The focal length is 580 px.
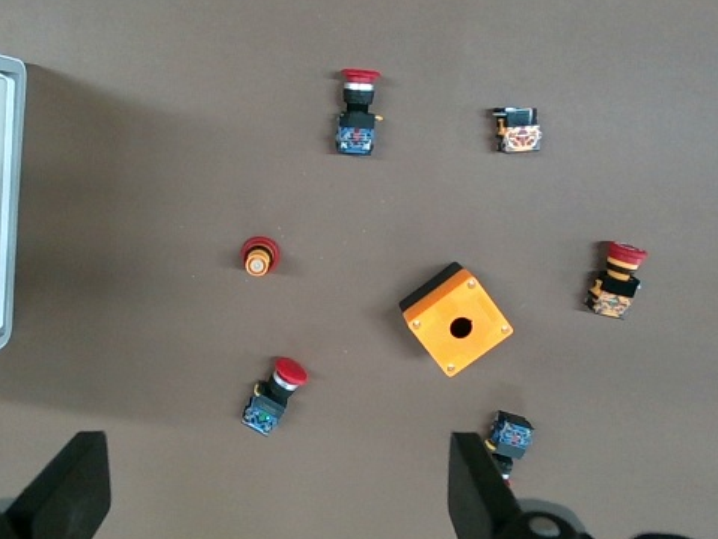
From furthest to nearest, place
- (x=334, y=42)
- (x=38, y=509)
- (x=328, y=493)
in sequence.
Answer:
(x=328, y=493) → (x=334, y=42) → (x=38, y=509)

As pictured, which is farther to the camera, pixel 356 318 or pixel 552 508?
pixel 552 508

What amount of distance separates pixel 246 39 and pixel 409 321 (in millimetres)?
310

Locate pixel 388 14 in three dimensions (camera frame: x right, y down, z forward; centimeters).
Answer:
(2.7, -24.3, 54.5)

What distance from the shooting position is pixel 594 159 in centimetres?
59.9

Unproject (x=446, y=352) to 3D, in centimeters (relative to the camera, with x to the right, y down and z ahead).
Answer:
(8.4, 8.0, 56.9)

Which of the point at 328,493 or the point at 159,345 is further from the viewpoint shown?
the point at 328,493

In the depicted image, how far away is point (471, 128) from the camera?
1.901 ft

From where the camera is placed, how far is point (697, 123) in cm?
59.9

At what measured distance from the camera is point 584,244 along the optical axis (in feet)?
2.036

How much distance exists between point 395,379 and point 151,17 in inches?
17.39

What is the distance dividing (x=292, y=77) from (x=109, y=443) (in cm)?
44.0

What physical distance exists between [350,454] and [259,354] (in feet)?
0.516

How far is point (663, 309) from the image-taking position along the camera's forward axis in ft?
2.125

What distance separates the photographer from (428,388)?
2.120ft

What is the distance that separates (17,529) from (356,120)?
18.62 inches

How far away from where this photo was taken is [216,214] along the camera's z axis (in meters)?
0.578

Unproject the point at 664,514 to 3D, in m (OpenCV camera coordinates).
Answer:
(0.364, 0.291, 0.715)

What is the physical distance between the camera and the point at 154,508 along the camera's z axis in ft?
2.147

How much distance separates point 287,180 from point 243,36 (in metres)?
0.142

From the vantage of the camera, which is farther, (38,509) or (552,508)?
(552,508)

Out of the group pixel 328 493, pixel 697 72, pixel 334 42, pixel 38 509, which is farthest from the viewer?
pixel 328 493

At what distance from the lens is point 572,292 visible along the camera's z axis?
0.633 meters
